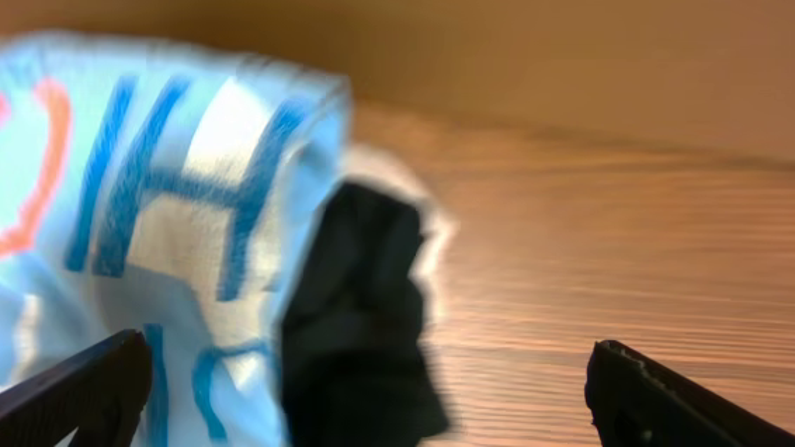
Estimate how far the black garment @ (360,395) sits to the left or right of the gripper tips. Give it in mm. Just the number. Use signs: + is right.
-4

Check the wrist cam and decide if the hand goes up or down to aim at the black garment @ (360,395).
down

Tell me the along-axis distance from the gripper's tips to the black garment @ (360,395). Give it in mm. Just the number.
55

